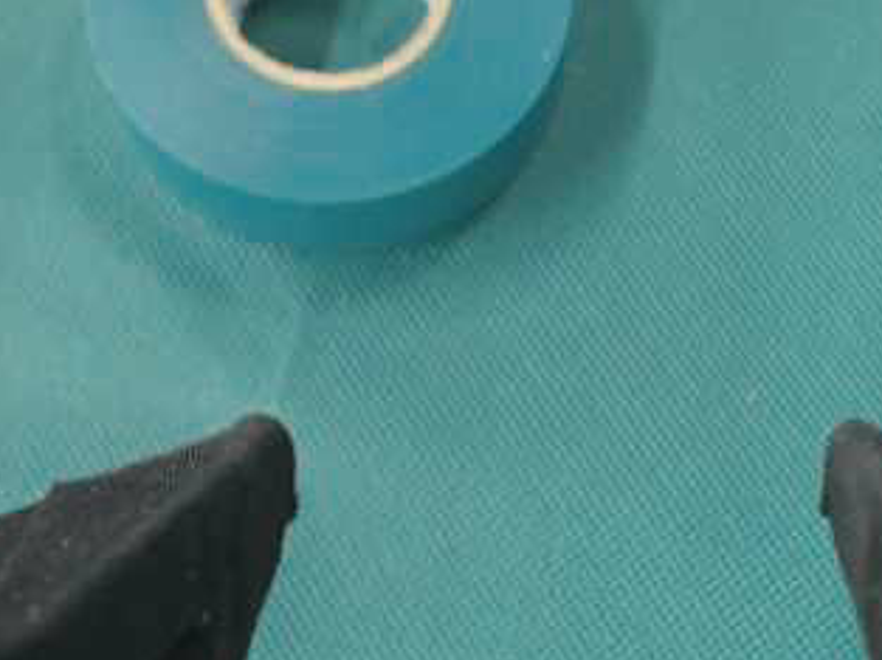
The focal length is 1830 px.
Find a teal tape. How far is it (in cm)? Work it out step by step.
Pixel: (286, 153)
Edge pixels: (88, 15), (570, 15)
Apparent span = 570 - 88 = 482 px
Actual span: about 7.0 cm
Distance from the camera = focal length * actual span / apparent span = 1830 * 7.0 / 482 = 26.6 cm
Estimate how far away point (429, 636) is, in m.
0.258
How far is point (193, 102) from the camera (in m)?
0.263
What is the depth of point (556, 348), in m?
0.273
